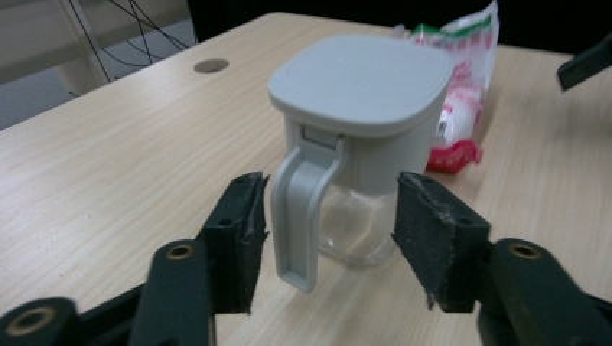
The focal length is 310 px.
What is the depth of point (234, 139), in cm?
30.9
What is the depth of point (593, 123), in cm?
30.6
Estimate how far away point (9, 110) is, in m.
1.706
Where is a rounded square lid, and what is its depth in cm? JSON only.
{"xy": [358, 87], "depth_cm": 13.8}
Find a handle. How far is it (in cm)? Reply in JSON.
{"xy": [318, 157], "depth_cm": 13.2}
